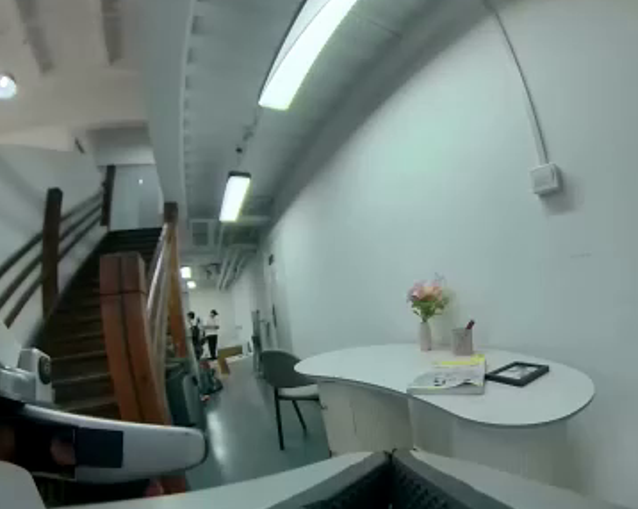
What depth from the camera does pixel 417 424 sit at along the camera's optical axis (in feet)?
4.089

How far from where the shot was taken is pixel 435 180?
48.11 inches

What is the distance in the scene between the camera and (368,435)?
92.2 centimetres

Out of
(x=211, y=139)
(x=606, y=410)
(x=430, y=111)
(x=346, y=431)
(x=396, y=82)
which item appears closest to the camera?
(x=606, y=410)

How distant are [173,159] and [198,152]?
1.215ft

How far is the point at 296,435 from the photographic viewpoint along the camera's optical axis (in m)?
1.999

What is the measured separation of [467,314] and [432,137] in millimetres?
873

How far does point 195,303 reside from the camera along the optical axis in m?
4.473

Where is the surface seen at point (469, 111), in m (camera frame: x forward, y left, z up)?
(1.046, -0.607, 0.663)

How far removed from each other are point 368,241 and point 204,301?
366.6cm

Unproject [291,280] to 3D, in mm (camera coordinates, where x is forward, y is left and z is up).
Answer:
(3240, 327, -295)

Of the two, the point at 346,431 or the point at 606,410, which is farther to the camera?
the point at 346,431

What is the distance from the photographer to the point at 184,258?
14.960 feet

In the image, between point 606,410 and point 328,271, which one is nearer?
point 606,410

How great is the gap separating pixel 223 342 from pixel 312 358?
3687 millimetres

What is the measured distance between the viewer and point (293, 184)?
3.244m

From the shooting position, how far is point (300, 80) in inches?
61.22

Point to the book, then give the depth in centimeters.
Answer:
(449, 374), 62.9 centimeters
